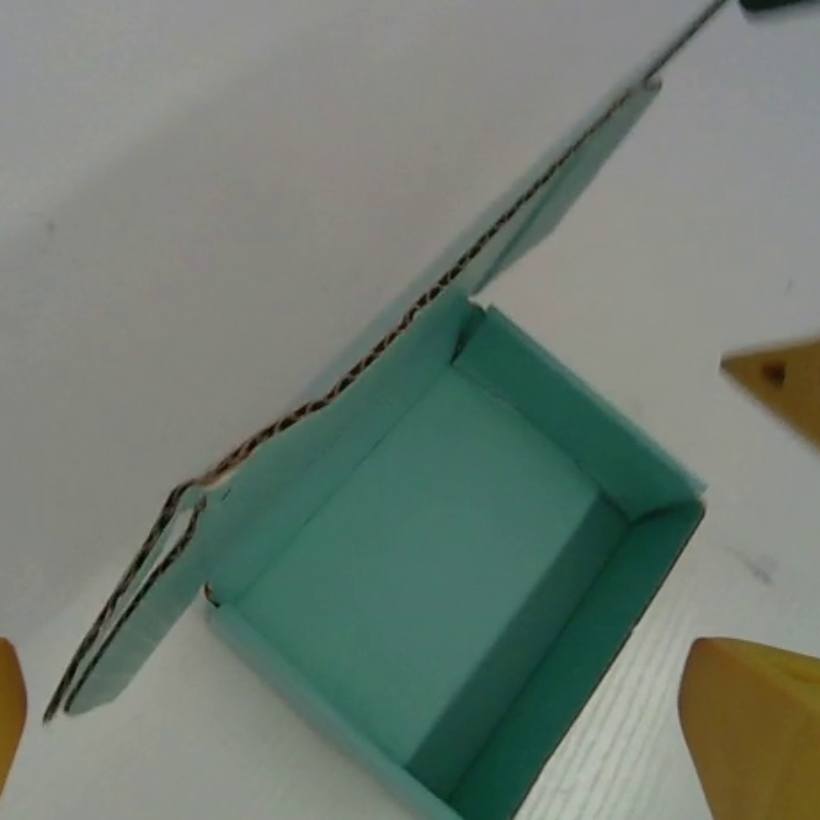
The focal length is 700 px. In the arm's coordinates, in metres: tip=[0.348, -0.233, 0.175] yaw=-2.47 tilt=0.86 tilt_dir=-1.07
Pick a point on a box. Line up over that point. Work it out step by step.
Box: at (445, 577)
Spot straight below the gripper: (271, 686)
Error right in the image ~ 0.063 m
Error up in the image ~ 0.038 m
Image right, in the arm's axes = (cos(yaw), sin(yaw)) = (cos(-2.47), sin(-2.47)) = (-0.783, -0.622)
Image up, in the arm's axes = (-sin(yaw), cos(yaw)) = (0.622, -0.783)
Move = error right * image right + error up * image up = 0.063 * (-0.783, -0.622) + 0.038 * (0.622, -0.783) = (-0.026, -0.069) m
Target = tip + move = (0.348, -0.233) + (-0.026, -0.069) = (0.322, -0.302) m
Length of the move = sqrt((-0.026)**2 + (-0.069)**2) = 0.074 m
Already lined up (within 0.02 m)? 0.074 >= 0.02, so no
